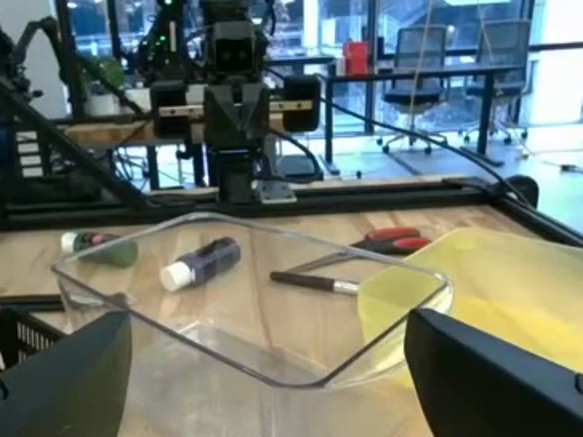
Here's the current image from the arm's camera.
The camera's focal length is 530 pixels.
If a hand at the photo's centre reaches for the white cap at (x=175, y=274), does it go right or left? left
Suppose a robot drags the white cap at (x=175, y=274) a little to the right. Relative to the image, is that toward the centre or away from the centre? toward the centre
